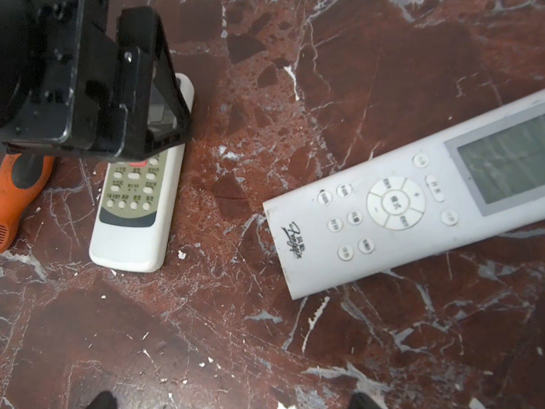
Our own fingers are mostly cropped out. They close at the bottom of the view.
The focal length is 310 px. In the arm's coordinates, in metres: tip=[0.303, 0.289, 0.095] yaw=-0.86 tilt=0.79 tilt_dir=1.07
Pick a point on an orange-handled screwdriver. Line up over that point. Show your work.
Orange-handled screwdriver: at (11, 201)
Spot straight below the gripper: (275, 365)
Gap right in the image: about -0.197 m
Gap up in the image: about 0.107 m
Image right, in the arm's axes = (cos(yaw), sin(yaw)) = (cos(-0.86), sin(-0.86)) = (0.652, -0.758)
Image up, in the arm's axes = (-sin(yaw), cos(yaw)) = (0.758, 0.652)
Move = gap right * image right + gap up * image up = -0.197 * (0.652, -0.758) + 0.107 * (0.758, 0.652) = (-0.047, 0.219) m
Goal = tip + move = (0.303, 0.289) + (-0.047, 0.219) = (0.256, 0.508) m
Distance to move = sqrt((-0.047)^2 + 0.219^2) = 0.224 m
Lined up already (within 0.02 m)? 0.224 >= 0.02, so no
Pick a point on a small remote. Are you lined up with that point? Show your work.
Small remote: at (134, 210)
Spot straight below the gripper: (275, 365)
Gap right in the image: about -0.088 m
Gap up in the image: about 0.091 m
Image right, in the arm's axes = (cos(yaw), sin(yaw)) = (cos(-0.86), sin(-0.86)) = (0.652, -0.758)
Image up, in the arm's axes = (-sin(yaw), cos(yaw)) = (0.758, 0.652)
Move = gap right * image right + gap up * image up = -0.088 * (0.652, -0.758) + 0.091 * (0.758, 0.652) = (0.012, 0.126) m
Goal = tip + move = (0.303, 0.289) + (0.012, 0.126) = (0.315, 0.415) m
Distance to move = sqrt(0.012^2 + 0.126^2) = 0.127 m
Lined up (within 0.02 m)? 0.127 >= 0.02, so no
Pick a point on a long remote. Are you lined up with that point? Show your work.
Long remote: at (450, 186)
Spot straight below the gripper: (275, 365)
Gap right in the image: about 0.093 m
Gap up in the image: about 0.082 m
Image right, in the arm's axes = (cos(yaw), sin(yaw)) = (cos(-0.86), sin(-0.86)) = (0.652, -0.758)
Image up, in the arm's axes = (-sin(yaw), cos(yaw)) = (0.758, 0.652)
Move = gap right * image right + gap up * image up = 0.093 * (0.652, -0.758) + 0.082 * (0.758, 0.652) = (0.123, -0.017) m
Goal = tip + move = (0.303, 0.289) + (0.123, -0.017) = (0.426, 0.272) m
Distance to move = sqrt(0.123^2 + (-0.017)^2) = 0.124 m
Lined up (within 0.02 m)? 0.124 >= 0.02, so no
